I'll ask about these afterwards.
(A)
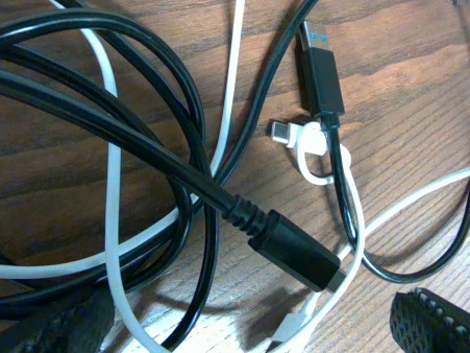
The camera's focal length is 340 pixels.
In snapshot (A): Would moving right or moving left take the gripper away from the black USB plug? Left.
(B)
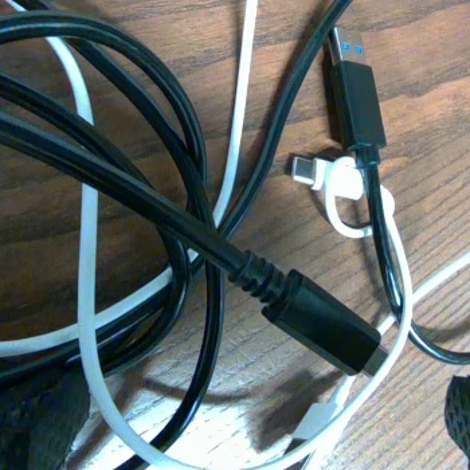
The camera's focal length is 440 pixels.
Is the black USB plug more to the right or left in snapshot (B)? Right.
